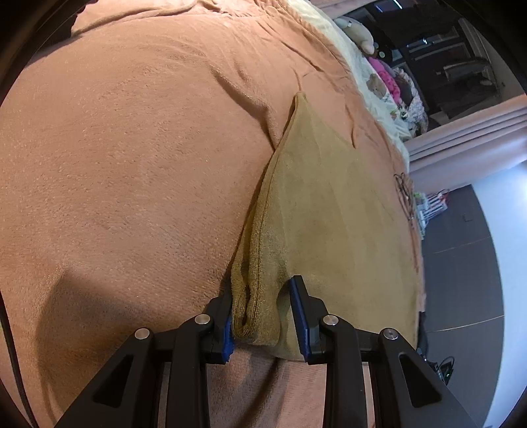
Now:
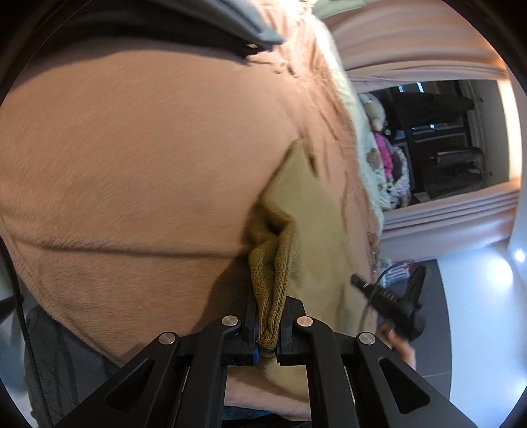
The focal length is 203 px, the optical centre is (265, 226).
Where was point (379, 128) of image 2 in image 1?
[371, 51]
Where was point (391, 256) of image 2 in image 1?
[424, 189]
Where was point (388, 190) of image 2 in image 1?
[402, 117]
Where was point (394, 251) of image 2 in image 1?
[425, 183]
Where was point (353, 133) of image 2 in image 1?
[342, 59]
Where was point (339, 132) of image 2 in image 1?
[321, 61]
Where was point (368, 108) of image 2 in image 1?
[350, 32]
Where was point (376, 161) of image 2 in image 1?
[380, 87]
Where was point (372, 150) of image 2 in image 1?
[372, 76]
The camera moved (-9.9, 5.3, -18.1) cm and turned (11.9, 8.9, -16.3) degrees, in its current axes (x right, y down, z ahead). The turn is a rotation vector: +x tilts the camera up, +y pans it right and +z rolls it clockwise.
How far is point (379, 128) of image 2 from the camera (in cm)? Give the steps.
In image 1: (371, 51)
Lens distortion: too large to triangulate
Depth ≈ 135.0 cm
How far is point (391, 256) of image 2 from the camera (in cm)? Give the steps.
In image 1: (424, 189)
Lens distortion: too large to triangulate
Depth ≈ 180.3 cm
